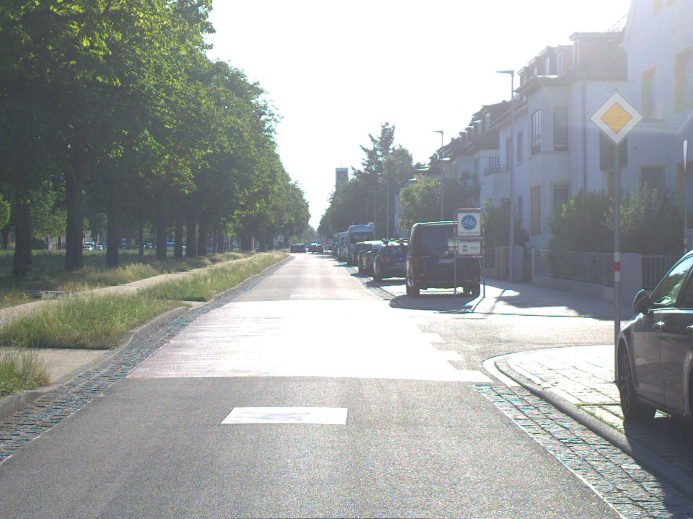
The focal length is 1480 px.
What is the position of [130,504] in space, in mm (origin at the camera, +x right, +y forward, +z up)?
(-1176, 8061, -1324)

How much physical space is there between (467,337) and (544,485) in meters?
14.4

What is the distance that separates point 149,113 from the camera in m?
42.1

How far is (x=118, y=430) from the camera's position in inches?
449

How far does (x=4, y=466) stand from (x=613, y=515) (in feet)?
13.1

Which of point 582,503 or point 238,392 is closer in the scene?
point 582,503

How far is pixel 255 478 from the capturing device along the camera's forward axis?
909 cm

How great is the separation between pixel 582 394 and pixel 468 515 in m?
6.88

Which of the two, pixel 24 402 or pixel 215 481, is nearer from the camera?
pixel 215 481

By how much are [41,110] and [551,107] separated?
24192mm

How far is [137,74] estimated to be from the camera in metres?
42.2

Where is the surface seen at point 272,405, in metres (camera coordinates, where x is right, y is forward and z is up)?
(-0.66, 13.09, -1.29)

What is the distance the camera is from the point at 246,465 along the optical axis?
944 cm

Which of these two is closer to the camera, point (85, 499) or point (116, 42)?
point (85, 499)

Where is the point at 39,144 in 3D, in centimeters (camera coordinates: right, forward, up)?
(-873, 4206, 326)

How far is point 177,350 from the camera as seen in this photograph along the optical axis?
1987 centimetres

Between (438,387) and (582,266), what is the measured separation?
81.4 feet

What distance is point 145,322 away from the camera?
914 inches

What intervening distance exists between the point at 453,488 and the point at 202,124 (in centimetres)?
4327

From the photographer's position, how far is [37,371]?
14653 mm

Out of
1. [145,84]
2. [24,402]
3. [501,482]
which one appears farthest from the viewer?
[145,84]

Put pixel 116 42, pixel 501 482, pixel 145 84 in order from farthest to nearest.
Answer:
pixel 145 84 > pixel 116 42 > pixel 501 482

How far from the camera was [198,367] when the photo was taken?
17.1 metres
